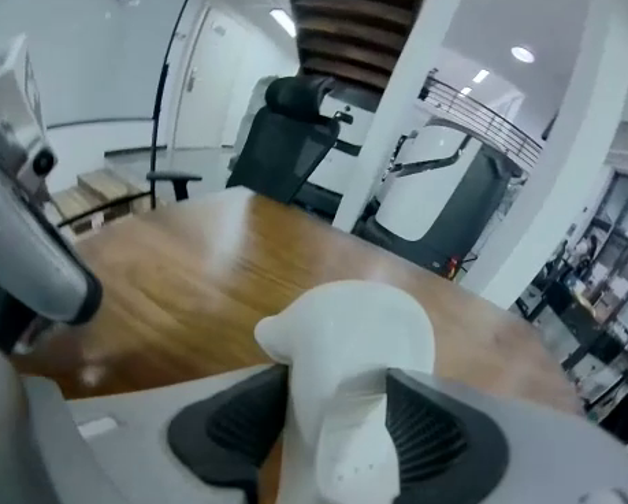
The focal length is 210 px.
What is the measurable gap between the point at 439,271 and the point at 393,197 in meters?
0.606

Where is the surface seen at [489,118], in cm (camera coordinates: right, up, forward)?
(480.8, 390.7, 408.9)

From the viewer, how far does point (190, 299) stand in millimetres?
219

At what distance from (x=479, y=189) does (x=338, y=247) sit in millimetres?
1169

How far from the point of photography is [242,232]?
0.374 meters

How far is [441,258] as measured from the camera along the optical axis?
1.232 meters

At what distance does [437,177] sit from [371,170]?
0.435 meters

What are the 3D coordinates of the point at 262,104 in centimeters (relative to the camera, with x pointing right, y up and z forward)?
(-52.6, 142.1, 177.5)

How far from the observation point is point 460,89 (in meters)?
4.024

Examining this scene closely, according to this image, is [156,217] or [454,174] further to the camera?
[454,174]

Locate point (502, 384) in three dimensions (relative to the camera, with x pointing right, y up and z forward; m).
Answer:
(0.295, -0.209, 0.210)

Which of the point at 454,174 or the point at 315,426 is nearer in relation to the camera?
the point at 315,426

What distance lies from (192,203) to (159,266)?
219 millimetres

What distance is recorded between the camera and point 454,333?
295 millimetres

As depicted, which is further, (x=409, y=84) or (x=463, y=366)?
(x=409, y=84)

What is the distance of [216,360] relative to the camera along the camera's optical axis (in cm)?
17.1

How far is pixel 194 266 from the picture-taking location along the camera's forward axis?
264mm

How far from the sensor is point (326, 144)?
2.165 feet

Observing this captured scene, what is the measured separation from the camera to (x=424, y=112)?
13.178 feet

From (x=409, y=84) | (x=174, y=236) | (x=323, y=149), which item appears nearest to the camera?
(x=174, y=236)

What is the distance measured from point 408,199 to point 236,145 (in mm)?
1825

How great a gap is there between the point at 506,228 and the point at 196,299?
4.121 ft

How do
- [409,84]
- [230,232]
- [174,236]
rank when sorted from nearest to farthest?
[174,236] → [230,232] → [409,84]
